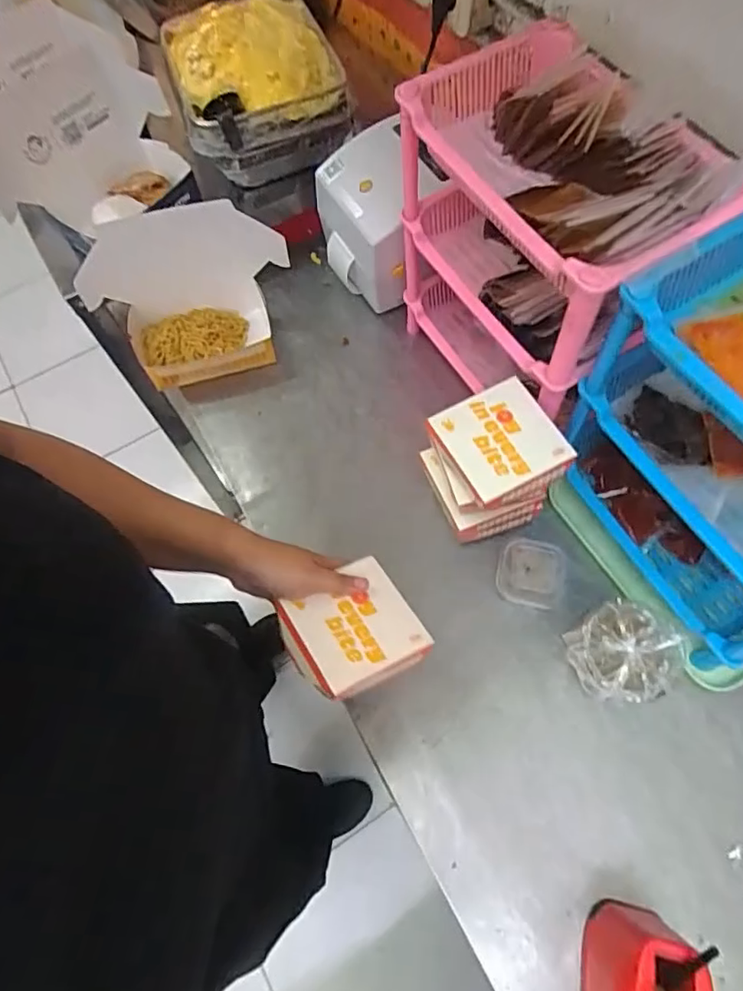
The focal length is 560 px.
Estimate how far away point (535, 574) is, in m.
0.650
